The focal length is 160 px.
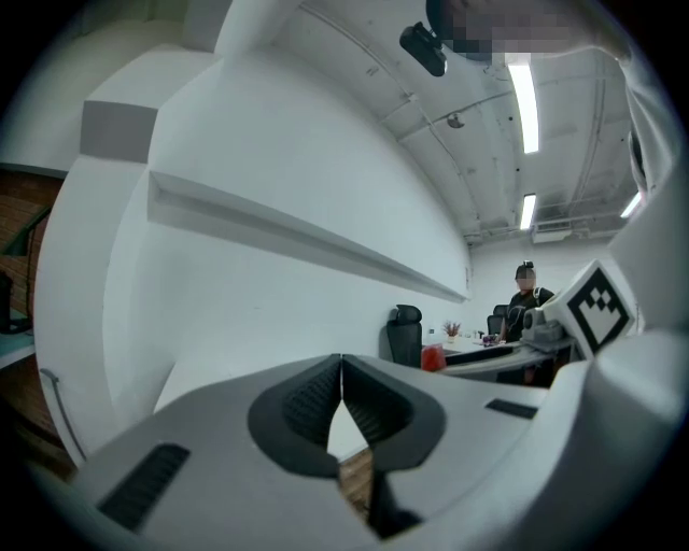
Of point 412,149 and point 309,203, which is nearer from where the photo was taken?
point 309,203

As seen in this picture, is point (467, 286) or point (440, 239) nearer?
point (440, 239)

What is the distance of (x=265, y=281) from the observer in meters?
0.742

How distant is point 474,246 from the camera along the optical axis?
156.67 inches

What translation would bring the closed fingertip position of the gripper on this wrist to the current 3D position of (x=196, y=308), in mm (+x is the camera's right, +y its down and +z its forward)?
(-625, 84, 422)

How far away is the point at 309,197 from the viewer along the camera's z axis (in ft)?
2.496

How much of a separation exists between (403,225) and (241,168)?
1.258 meters

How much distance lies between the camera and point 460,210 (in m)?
2.774

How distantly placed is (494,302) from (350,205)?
4.796 m

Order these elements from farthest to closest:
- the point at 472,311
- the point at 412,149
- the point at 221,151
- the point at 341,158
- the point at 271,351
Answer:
the point at 472,311 > the point at 412,149 > the point at 341,158 > the point at 271,351 > the point at 221,151

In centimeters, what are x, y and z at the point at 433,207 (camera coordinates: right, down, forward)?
(128.0, -99.0, 207.7)

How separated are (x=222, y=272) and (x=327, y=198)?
0.645 metres

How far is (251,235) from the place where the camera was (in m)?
0.711

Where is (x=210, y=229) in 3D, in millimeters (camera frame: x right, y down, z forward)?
(-595, -204, 587)

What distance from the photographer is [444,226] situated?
7.677ft

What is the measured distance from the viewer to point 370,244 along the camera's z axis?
1033 millimetres

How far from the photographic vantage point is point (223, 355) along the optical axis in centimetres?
57.7

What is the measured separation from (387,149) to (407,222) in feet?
2.672

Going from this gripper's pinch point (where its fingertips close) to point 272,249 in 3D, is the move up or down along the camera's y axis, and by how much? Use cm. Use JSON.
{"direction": "up", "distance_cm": 18.7}

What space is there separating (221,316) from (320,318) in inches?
20.32

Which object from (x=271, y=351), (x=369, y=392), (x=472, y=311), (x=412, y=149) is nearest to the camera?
(x=369, y=392)

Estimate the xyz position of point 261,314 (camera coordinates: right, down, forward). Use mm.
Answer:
(-397, 187, 712)

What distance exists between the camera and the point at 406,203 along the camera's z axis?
4.850ft

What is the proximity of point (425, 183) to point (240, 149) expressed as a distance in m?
2.345

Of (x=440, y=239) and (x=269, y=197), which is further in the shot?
(x=440, y=239)

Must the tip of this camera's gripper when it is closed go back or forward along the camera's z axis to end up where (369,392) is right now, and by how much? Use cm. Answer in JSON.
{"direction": "back", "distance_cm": 3.4}

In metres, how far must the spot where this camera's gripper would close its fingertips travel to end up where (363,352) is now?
1.147
